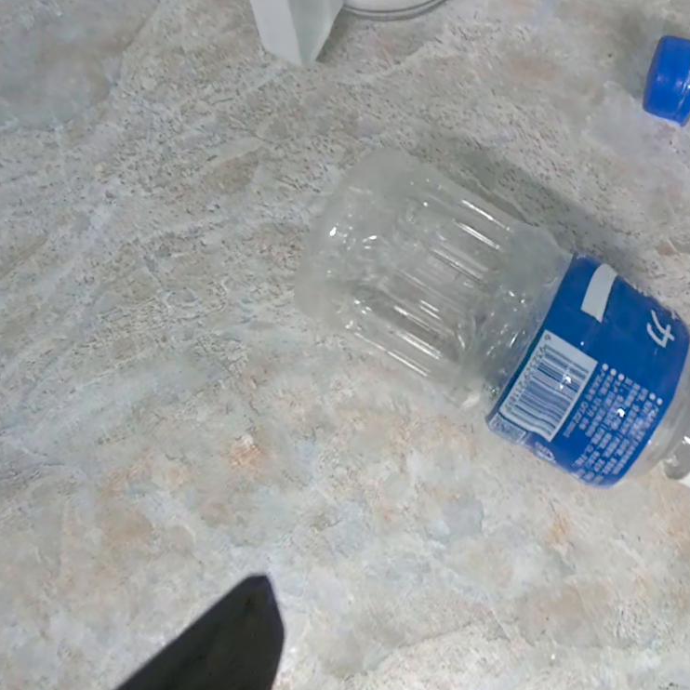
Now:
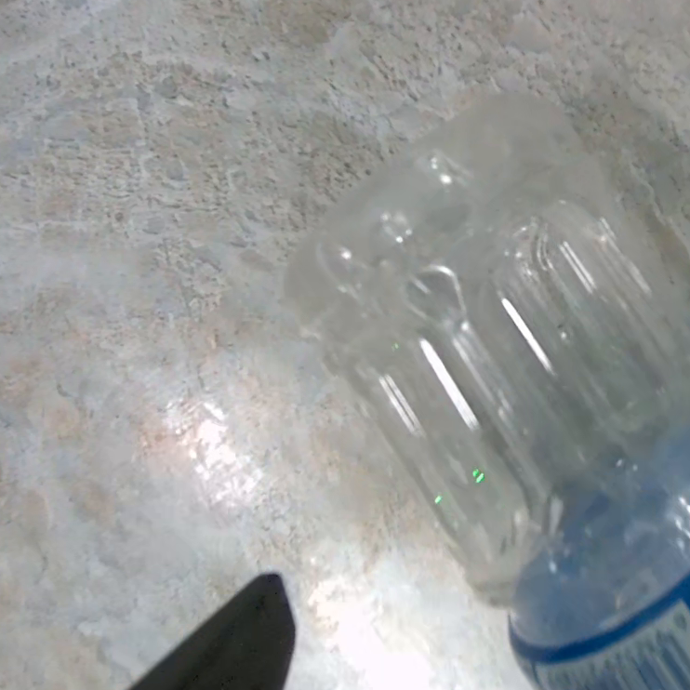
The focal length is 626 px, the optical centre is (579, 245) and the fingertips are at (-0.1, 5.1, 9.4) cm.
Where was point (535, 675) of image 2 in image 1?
[501, 416]
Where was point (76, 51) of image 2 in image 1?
[96, 255]
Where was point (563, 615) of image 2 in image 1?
[500, 376]
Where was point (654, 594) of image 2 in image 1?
[533, 335]
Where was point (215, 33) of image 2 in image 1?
[179, 206]
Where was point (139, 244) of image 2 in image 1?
[183, 349]
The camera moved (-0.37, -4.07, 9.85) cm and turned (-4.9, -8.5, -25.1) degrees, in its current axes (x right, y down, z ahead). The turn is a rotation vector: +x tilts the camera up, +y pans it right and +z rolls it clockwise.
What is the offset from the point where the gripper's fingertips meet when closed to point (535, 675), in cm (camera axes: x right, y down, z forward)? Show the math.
In image 1: (501, 416)
Lens distortion: small
Without the rotation = (501, 416) rotated by (4.9, 8.5, 25.1) degrees = (540, 331)
Disparity in y = 331 − 675 = -344 px
Pixels from centre = 331 − 245 = 86 px
Depth = (focal length × move down − pixels from centre × move ahead) ÷ disparity = (626 × (-4.07) − 86 × 9.85) ÷ (-344) = (-2547.82 − 847.1) ÷ (-344) = -3394.92 ÷ (-344) = 9.9 cm
Right of the camera ≈ -0.7 cm
Down from the camera ≈ 6.3 cm
Offset = (right, down, depth) − fingertips = (-0.7, 6.3, 9.9) − (-0.1, 5.1, 9.4) = (-0.6, 1.2, 0.5) cm
Would the fingertips close on that exact spot? maybe
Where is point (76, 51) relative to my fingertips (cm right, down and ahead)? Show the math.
In image 1: (96, 255)
Lens distortion: small
Without the rotation = (96, 255) rotated by (4.9, 8.5, 25.1) degrees = (269, 33)
Disparity in x = 269 − 76 = 193 px
Pixels from centre = 269 − 579 = -310 px
Depth = (focal length × move right − pixels from centre × move ahead) ÷ disparity = (626 × (-0.37) − (-310) × 9.85) ÷ 193 = (-231.62 − (-3053.5)) ÷ 193 = 2821.88 ÷ 193 = 14.6 cm
Right of the camera ≈ -11.7 cm
Down from the camera ≈ -4.3 cm
Offset = (right, down, depth) − fingertips = (-11.7, -4.3, 14.6) − (-0.1, 5.1, 9.4) = (-11.6, -9.4, 5.2) cm
Would the fingertips close on that exact spot? no
